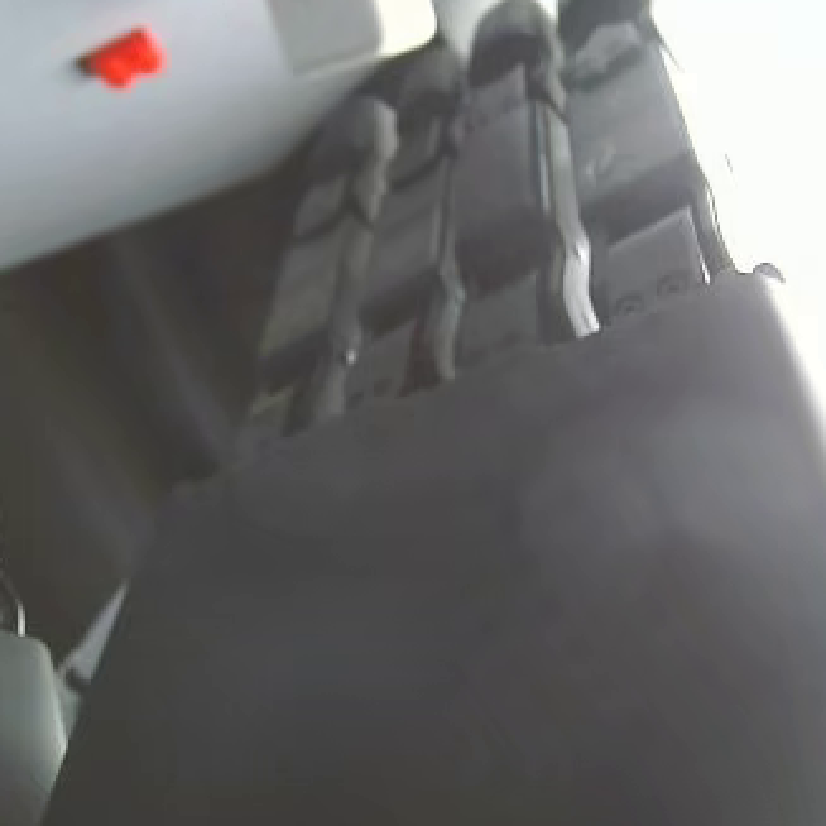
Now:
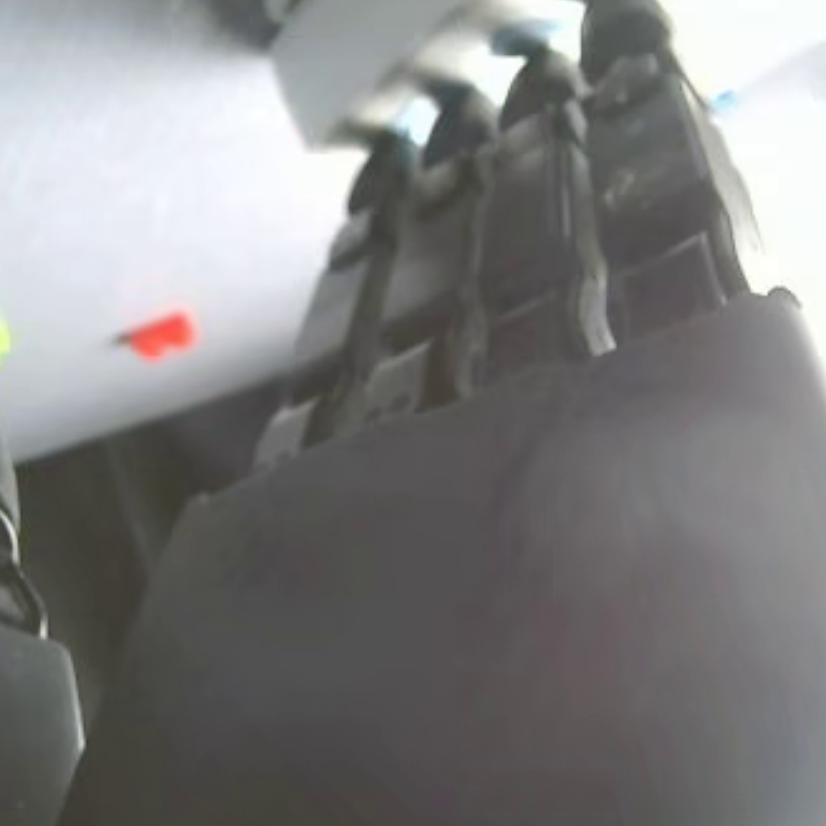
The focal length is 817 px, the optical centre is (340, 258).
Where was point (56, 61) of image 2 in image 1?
out of view
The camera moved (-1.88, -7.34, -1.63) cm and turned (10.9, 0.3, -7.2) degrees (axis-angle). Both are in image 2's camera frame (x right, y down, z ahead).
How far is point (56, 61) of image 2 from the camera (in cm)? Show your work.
Same point in image 1: out of view, so can't triangulate
Estimated depth ≈ 15.3 cm
